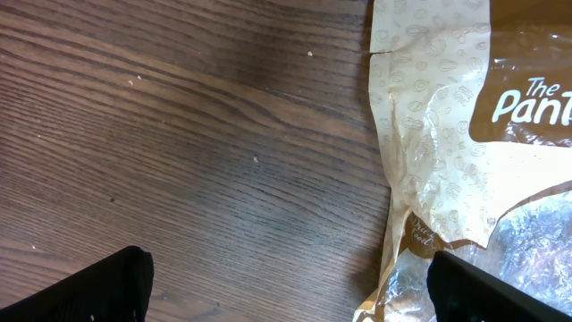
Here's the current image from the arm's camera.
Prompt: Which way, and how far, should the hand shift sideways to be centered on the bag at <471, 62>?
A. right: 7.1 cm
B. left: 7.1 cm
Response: A

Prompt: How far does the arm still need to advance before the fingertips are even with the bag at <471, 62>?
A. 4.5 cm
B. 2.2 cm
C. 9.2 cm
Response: A

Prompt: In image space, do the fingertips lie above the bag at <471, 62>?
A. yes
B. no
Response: B

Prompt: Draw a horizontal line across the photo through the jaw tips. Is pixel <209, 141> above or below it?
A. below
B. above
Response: B

